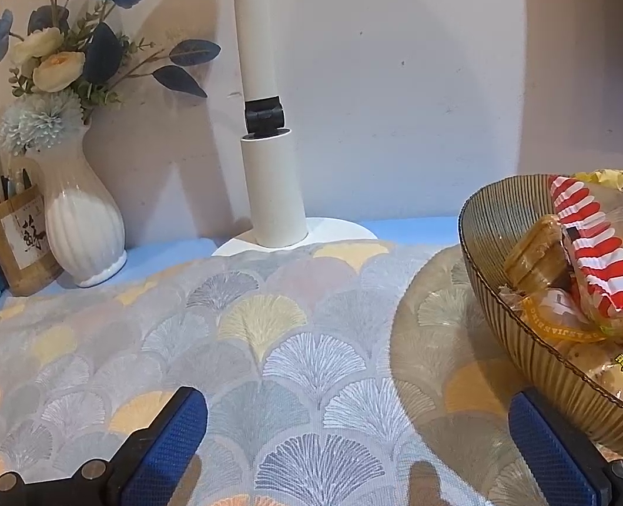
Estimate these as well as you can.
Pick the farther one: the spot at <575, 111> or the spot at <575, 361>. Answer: the spot at <575, 111>
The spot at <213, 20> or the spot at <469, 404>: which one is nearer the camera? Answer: the spot at <469, 404>
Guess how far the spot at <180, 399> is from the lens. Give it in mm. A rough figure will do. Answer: 98 mm
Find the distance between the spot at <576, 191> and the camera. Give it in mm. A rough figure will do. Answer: 145 mm
